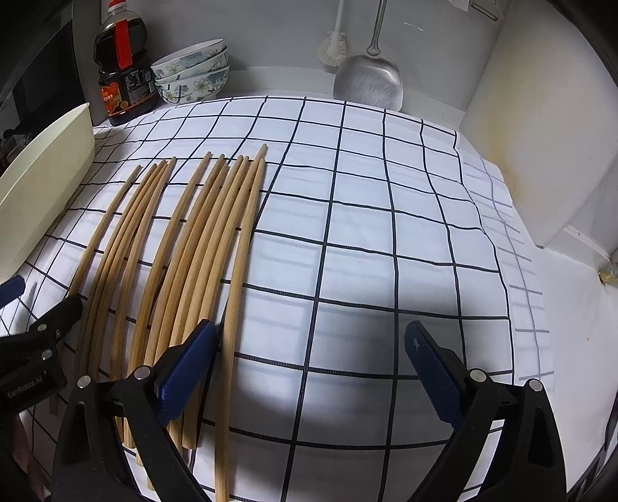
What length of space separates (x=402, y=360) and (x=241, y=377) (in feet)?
0.28

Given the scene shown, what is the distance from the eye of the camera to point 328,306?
0.13 m

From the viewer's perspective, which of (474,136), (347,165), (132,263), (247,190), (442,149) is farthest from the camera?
(474,136)

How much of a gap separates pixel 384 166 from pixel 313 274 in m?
0.14

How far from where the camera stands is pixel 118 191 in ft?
0.54

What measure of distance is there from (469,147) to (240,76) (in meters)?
0.40

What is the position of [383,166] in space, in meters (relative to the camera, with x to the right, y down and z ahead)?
(0.069, -0.091, 0.202)

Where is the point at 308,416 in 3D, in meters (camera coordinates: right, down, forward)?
(-0.001, 0.072, 0.096)

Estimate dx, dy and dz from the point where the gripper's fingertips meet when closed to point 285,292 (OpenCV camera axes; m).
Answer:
(-0.015, -0.021, 0.001)

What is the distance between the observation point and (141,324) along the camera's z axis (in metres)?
0.11

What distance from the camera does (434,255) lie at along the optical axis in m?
0.15

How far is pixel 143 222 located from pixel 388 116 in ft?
0.88

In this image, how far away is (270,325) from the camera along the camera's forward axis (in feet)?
0.39

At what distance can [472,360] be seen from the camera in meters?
0.11

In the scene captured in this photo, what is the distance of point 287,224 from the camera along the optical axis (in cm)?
15.6

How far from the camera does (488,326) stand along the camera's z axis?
122mm

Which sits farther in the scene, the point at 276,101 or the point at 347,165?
the point at 276,101

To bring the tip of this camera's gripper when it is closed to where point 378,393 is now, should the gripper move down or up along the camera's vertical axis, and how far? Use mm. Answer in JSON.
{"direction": "down", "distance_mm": 29}

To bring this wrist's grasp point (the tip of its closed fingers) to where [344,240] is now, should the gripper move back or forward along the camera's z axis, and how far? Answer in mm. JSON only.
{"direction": "forward", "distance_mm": 23}

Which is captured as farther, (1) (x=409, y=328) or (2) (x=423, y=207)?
(2) (x=423, y=207)

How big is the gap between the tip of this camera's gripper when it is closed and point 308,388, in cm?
3.5

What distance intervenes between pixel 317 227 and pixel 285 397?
0.346 feet

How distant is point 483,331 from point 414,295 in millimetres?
57

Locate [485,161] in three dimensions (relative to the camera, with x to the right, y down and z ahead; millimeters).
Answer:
(228, -133, 226)

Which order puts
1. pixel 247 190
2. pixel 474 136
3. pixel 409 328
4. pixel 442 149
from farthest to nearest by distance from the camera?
pixel 474 136, pixel 442 149, pixel 247 190, pixel 409 328

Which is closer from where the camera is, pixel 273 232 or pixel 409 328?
pixel 409 328

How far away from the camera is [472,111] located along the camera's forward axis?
0.883 ft
